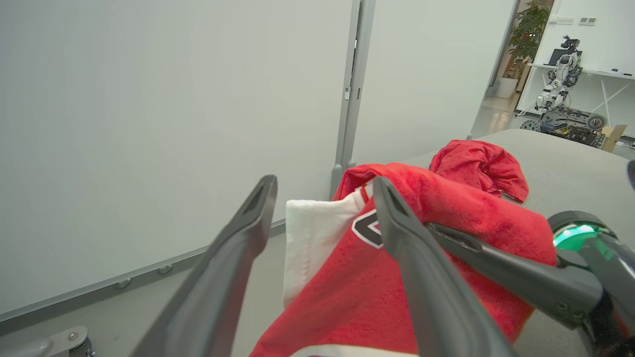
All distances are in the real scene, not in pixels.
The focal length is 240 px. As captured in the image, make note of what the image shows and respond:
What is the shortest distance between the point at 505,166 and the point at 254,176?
24.26 inches

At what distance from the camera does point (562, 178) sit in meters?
0.53

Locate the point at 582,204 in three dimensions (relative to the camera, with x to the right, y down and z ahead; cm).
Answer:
(50.0, 6.3, 43.6)

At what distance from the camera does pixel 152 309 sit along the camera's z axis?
1.692 ft

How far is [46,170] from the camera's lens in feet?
1.40

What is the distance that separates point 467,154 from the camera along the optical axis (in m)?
0.48

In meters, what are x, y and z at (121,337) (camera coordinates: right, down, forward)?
(-0.383, 0.327, 0.453)

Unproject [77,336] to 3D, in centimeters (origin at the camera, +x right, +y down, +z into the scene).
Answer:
(-46.1, 31.9, 43.4)

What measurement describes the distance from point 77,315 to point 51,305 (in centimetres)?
6.9

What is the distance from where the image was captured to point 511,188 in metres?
0.46

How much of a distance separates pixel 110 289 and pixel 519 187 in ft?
2.94

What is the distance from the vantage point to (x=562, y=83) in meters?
2.04

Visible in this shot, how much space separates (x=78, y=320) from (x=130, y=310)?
9.3 centimetres

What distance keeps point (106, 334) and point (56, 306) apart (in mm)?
141

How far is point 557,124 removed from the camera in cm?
195.8

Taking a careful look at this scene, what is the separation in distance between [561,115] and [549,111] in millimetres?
109

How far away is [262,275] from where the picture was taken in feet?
2.13

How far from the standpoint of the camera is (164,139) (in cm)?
53.3
